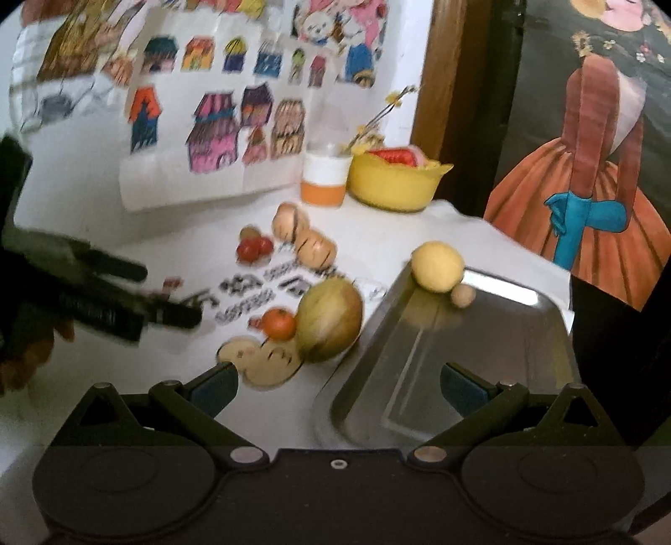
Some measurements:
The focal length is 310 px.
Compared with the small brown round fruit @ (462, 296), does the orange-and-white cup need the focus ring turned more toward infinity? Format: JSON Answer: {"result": "yes"}
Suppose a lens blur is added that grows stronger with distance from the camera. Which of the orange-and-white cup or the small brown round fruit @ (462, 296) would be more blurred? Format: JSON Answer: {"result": "the orange-and-white cup"}
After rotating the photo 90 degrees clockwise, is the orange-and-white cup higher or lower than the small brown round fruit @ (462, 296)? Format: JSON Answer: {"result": "higher"}
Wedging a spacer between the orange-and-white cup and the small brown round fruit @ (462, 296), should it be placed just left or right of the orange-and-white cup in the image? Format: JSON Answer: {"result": "right"}
